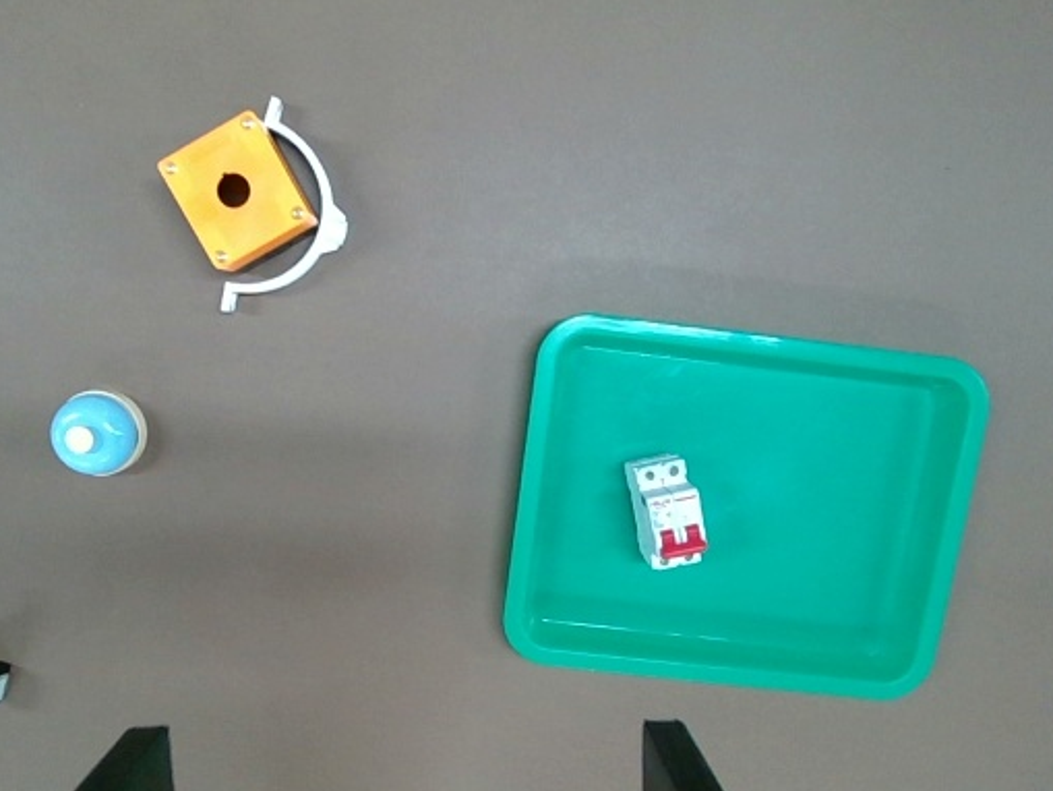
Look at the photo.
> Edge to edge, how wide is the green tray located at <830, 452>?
13 inches
